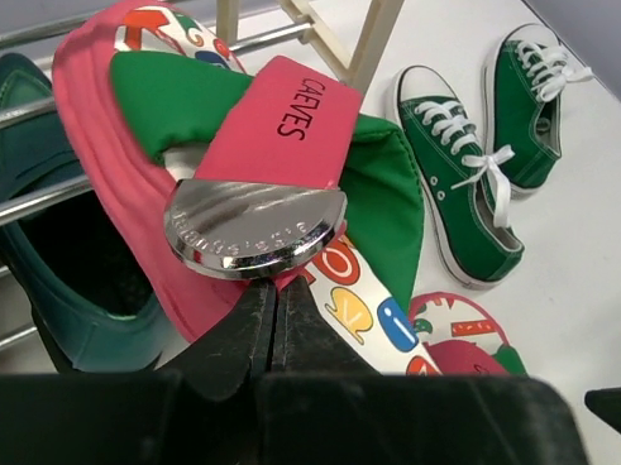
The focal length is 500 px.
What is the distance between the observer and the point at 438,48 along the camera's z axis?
632 mm

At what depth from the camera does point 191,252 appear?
12.5 cm

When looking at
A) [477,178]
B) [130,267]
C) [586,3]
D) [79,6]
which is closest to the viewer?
[130,267]

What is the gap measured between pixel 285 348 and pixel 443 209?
41.9 centimetres

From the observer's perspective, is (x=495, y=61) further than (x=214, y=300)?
Yes

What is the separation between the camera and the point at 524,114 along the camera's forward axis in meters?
0.54

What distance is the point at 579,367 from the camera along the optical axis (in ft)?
1.54

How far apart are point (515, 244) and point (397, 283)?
26.8 centimetres

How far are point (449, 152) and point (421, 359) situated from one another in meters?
0.33

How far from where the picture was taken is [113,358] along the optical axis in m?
0.31

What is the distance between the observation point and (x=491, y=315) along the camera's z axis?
47.7 cm

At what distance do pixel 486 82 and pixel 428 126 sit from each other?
0.16 meters

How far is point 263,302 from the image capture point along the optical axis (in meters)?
0.11

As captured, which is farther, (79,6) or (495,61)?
(495,61)

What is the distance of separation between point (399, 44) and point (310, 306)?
1.908 ft

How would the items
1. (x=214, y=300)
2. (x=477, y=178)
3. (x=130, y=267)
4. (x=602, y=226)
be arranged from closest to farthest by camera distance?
1. (x=214, y=300)
2. (x=130, y=267)
3. (x=477, y=178)
4. (x=602, y=226)

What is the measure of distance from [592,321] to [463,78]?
0.32m

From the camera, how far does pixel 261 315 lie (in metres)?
0.11

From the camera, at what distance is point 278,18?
0.61 meters

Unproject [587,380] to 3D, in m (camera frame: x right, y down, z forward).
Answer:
(0.259, 0.139, 0.466)

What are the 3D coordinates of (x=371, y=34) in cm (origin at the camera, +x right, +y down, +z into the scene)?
(3.4, -11.2, 28.0)

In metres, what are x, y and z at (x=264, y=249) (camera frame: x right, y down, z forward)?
(-0.012, 0.004, 0.124)

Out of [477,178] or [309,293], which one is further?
[477,178]
